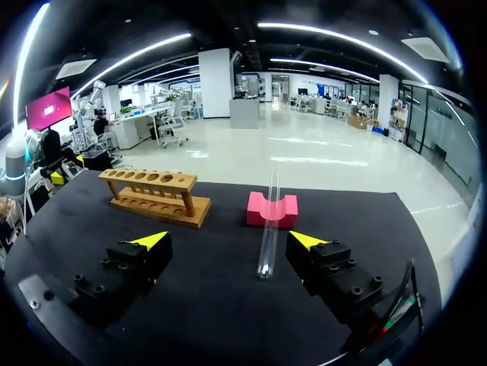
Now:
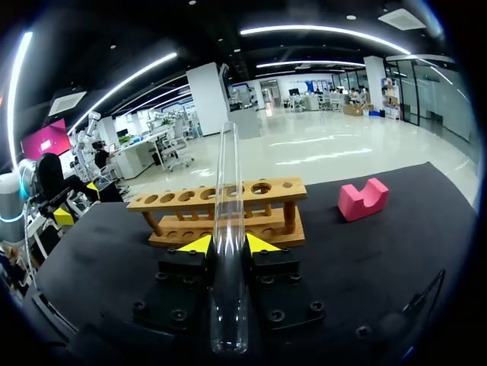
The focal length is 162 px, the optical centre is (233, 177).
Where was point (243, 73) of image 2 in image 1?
[255, 63]
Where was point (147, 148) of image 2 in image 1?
[145, 122]
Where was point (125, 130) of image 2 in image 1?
[129, 100]
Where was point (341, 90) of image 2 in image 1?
[350, 100]
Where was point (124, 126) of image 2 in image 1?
[129, 96]
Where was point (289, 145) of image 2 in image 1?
[283, 142]
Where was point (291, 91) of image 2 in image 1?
[299, 90]
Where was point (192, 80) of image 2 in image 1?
[203, 62]
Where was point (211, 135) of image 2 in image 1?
[211, 118]
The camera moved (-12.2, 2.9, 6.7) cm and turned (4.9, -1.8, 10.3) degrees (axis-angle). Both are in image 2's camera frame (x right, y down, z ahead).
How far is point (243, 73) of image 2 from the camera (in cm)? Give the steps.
Match in image 1: (255, 63)
Lens distortion: too large to triangulate
Depth ~ 500.8 cm
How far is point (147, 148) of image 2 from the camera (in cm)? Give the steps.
Match in image 1: (145, 122)
Lens distortion: too large to triangulate
Depth ~ 356.3 cm
